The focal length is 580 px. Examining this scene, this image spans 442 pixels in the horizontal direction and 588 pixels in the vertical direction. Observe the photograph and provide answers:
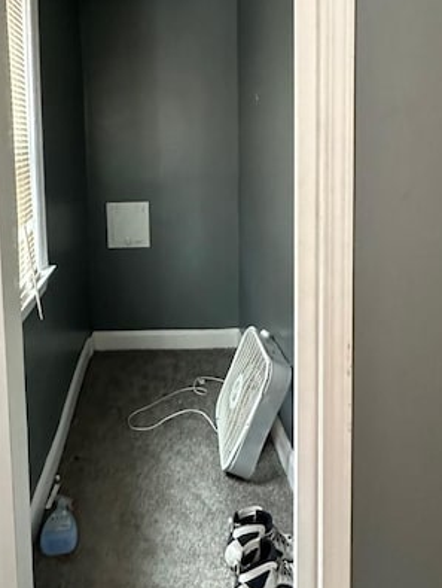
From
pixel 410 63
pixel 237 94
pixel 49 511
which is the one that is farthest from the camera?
pixel 237 94

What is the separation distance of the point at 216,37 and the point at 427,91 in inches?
107

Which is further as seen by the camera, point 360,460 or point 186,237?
point 186,237

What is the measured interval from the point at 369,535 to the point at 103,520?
127 cm

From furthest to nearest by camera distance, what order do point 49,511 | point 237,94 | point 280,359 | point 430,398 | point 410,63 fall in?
1. point 237,94
2. point 280,359
3. point 49,511
4. point 430,398
5. point 410,63

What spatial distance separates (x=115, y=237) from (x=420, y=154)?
9.53ft

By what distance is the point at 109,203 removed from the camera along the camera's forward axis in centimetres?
378

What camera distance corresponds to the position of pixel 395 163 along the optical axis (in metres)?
1.17

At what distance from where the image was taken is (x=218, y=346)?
4.11 m

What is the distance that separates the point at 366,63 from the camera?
1.10 m

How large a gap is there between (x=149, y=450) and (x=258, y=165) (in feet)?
4.92

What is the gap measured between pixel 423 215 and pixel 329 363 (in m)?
0.36

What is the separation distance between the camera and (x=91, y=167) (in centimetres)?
369

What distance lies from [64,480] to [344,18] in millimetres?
2194

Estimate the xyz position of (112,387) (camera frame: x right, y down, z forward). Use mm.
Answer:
(-632, 503, 3449)

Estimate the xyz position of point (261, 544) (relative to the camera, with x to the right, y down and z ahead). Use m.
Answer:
(0.11, 0.77, 2.09)

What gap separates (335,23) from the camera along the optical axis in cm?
106

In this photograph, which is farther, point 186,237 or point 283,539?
point 186,237

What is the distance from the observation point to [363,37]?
108 cm

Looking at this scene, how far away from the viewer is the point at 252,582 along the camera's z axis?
1976mm

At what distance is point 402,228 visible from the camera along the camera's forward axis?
1.20m

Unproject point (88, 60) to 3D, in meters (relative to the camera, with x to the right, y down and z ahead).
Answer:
(-0.86, -1.51, 3.47)

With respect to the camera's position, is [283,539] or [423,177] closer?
[423,177]
